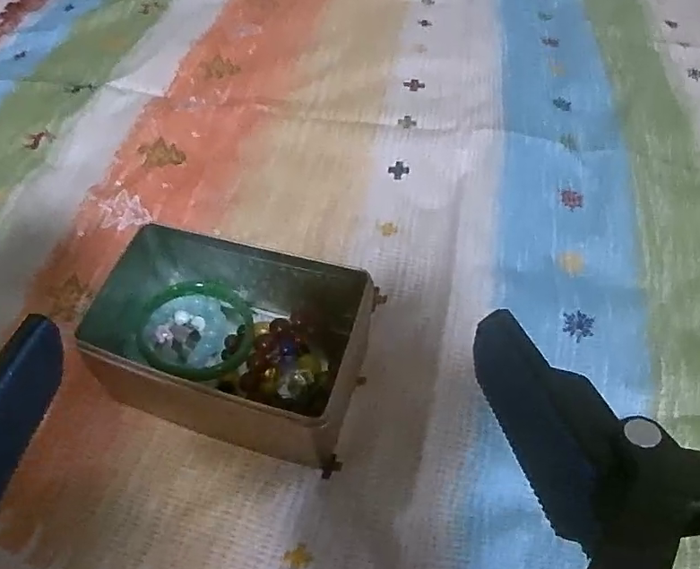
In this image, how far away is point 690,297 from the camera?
1.157 feet

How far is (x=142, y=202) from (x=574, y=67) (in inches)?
17.00

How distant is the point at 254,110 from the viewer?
46.1cm

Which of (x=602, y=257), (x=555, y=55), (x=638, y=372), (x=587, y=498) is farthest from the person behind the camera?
(x=555, y=55)

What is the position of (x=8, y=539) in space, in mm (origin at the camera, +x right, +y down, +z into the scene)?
(-180, 155, 243)

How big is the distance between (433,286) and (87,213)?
259mm

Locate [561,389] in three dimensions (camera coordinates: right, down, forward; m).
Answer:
(0.038, 0.020, 0.094)

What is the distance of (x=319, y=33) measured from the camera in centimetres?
53.0

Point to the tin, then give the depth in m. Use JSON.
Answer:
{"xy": [208, 410], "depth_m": 0.268}

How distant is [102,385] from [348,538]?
169mm

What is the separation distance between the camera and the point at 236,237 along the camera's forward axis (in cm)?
38.5

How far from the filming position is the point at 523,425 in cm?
10.0

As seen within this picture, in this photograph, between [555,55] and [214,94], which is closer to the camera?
[214,94]

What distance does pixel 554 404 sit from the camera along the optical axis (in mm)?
91

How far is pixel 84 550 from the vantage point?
24.8 centimetres

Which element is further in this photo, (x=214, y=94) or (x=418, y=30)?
(x=418, y=30)

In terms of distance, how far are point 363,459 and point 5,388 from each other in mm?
238

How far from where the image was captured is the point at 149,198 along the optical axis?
0.40 m
